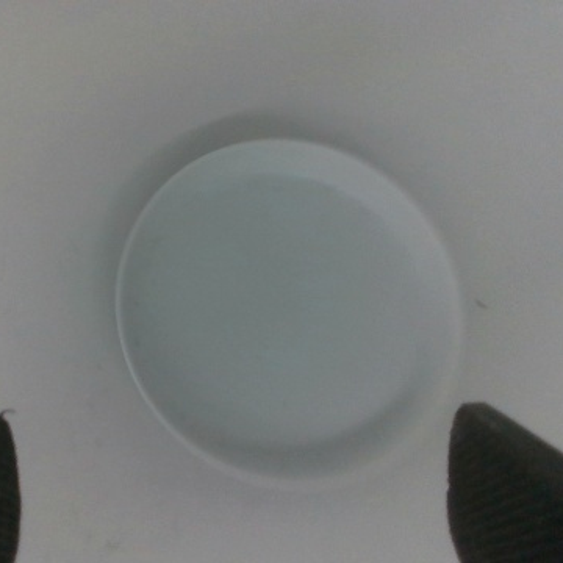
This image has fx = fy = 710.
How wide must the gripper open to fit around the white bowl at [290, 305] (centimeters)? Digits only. 18.5
